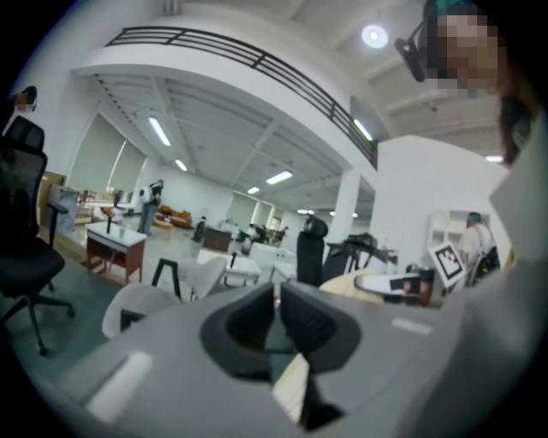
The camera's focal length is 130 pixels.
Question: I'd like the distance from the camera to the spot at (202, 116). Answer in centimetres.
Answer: 186.4cm

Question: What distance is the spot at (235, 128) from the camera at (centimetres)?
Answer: 212.8cm

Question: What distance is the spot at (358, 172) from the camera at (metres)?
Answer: 1.972m

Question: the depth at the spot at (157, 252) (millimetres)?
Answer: 2182mm

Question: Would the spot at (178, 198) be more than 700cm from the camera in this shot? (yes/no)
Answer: no

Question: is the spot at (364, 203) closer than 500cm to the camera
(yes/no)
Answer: yes

